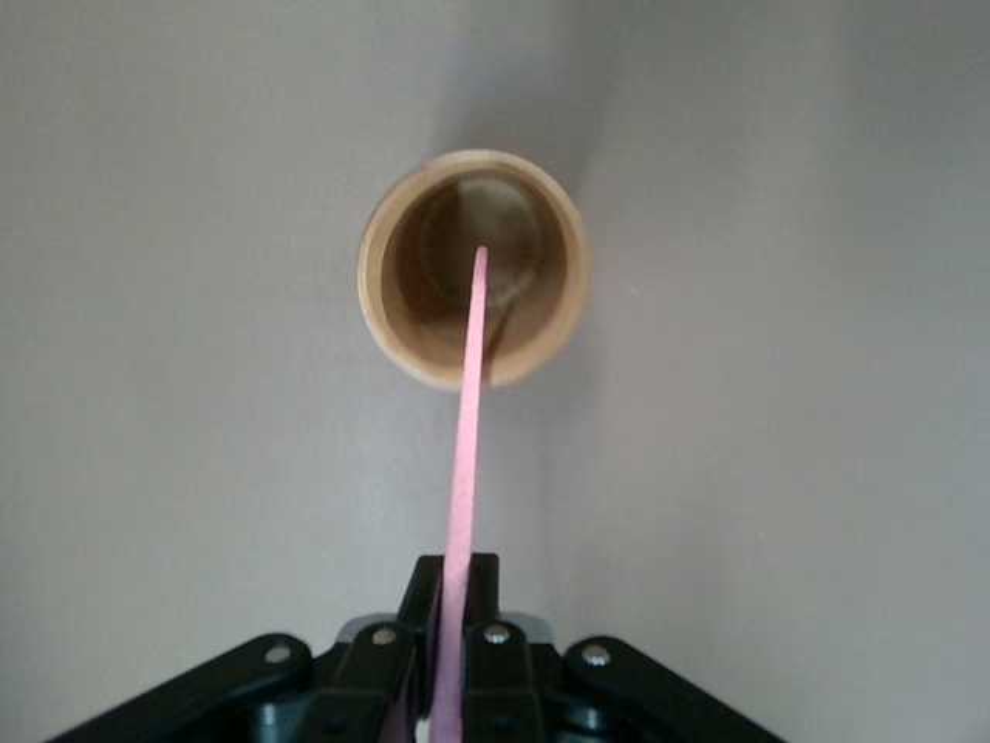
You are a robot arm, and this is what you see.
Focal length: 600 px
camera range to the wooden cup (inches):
12.2
